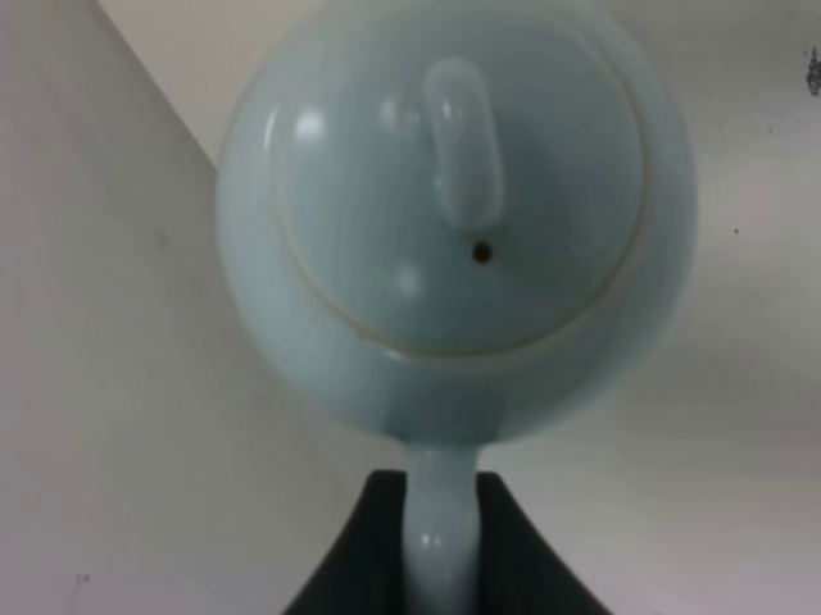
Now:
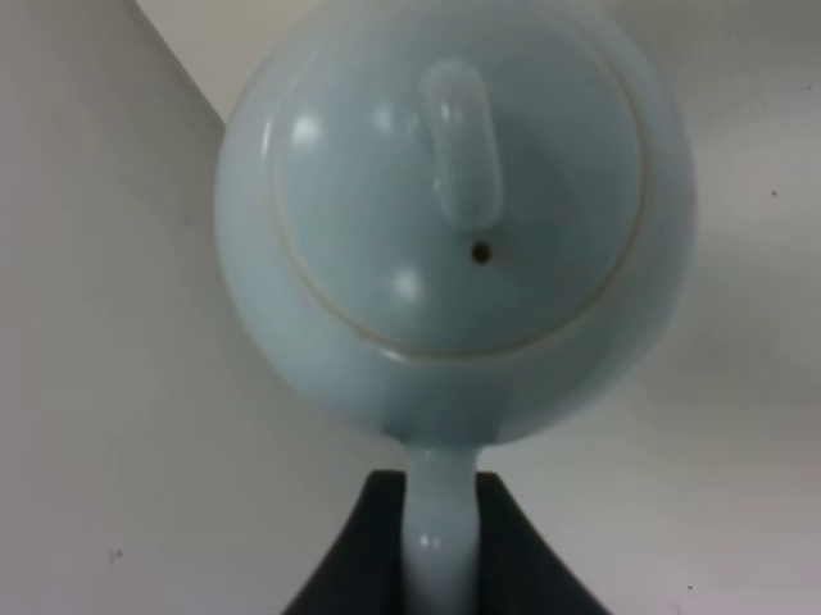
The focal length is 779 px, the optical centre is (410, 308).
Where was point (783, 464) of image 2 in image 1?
[746, 494]
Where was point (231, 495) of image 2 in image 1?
[201, 519]
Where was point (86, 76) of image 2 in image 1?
[66, 97]
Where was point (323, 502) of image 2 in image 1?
[295, 527]
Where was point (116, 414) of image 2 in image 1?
[86, 436]
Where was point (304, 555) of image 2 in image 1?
[274, 581]
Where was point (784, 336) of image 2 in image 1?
[747, 369]
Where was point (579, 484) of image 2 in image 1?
[549, 512]
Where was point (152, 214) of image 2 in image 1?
[128, 236]
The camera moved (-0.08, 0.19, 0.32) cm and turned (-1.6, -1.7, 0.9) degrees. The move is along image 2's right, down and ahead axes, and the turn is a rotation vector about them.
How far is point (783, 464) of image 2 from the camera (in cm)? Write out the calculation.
In image 1: (746, 494)
Lens distortion: small
Corrected for the turn = (746, 494) rotated by (1.6, 1.7, -0.9) degrees = (774, 468)
Disparity in x = 774 − 783 = -9 px, too small to triangulate
Depth by eye ≈ 22.5 cm
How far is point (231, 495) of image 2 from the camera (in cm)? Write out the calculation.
In image 1: (201, 519)
Lens distortion: small
Corrected for the turn = (201, 519) rotated by (1.6, 1.7, -0.9) degrees = (230, 497)
Disparity in y = 497 − 495 = 2 px, too small to triangulate
Depth by eye ≈ 37.3 cm
